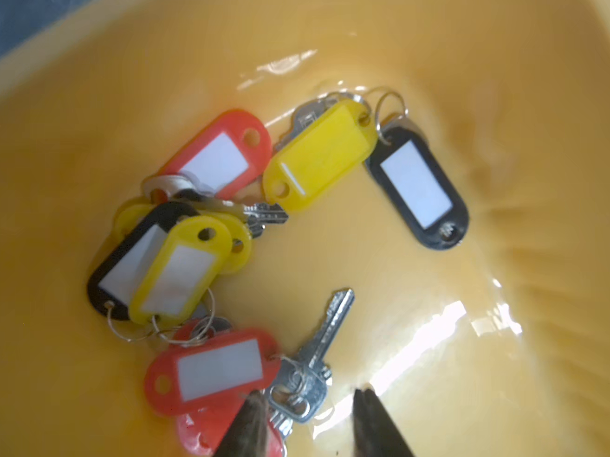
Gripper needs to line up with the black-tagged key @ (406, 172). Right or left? right
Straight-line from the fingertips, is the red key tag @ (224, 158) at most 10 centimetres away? Yep
